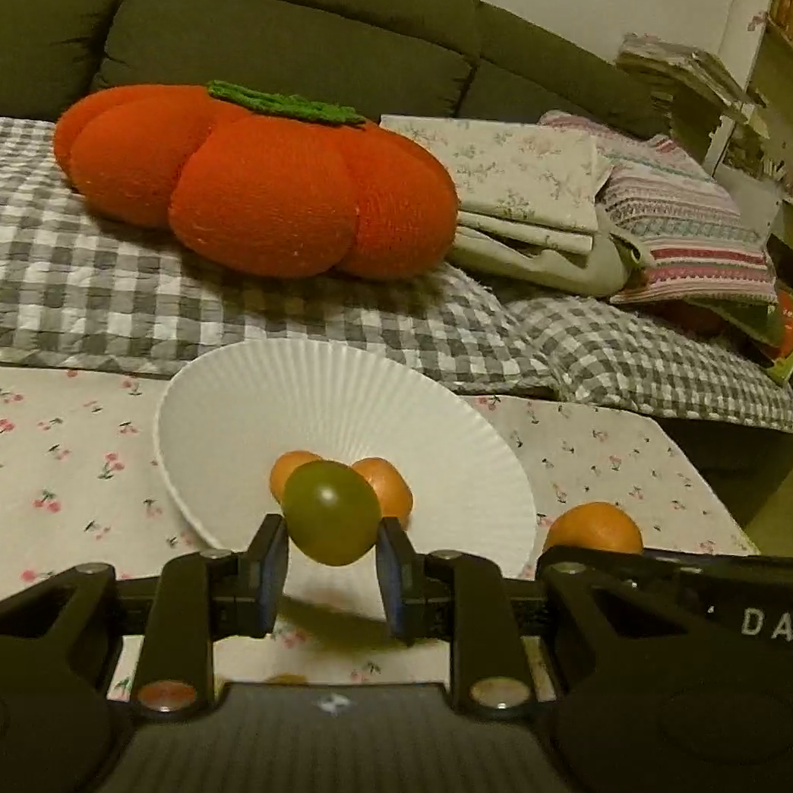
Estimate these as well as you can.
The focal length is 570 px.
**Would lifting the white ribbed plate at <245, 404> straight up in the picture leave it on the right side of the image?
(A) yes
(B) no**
(B) no

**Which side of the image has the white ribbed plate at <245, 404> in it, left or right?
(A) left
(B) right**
(A) left

